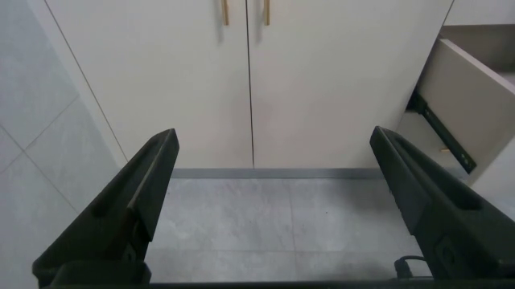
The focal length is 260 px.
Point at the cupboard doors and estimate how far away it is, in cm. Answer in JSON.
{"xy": [323, 72], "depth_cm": 61.9}
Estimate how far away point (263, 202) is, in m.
0.91
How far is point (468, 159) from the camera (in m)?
0.50
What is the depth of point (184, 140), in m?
0.78
